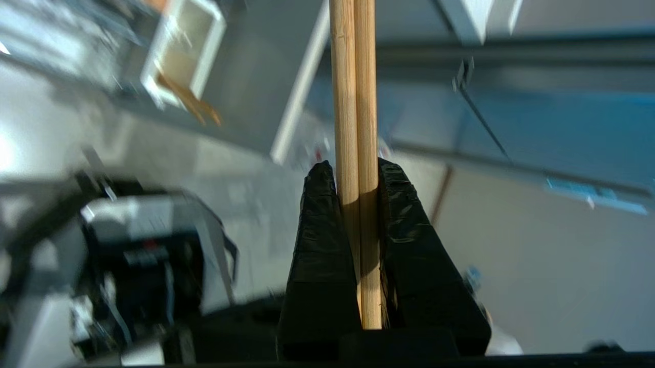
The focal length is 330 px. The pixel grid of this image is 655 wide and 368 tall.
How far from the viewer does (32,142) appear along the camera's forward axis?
31.99 inches

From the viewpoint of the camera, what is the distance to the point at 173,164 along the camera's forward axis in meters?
1.071

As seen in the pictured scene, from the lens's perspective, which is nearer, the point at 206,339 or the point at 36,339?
the point at 206,339

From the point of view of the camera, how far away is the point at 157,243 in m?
0.861

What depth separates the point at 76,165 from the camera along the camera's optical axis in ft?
2.917

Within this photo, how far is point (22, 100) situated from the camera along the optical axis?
77.8cm

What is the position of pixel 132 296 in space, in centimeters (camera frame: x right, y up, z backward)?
(-51.8, -29.1, -87.9)

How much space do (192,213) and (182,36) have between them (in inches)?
20.32

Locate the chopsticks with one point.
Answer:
(355, 102)

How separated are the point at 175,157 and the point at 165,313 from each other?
47.5 cm

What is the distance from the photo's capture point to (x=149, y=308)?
2.993ft

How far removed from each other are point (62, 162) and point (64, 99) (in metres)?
0.164

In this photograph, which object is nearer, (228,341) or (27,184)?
(228,341)

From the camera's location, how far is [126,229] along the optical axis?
0.797 metres

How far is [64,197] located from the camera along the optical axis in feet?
2.653

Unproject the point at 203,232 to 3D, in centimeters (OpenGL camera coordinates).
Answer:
(-34.9, -12.7, -94.2)

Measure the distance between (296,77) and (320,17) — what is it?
0.081 m
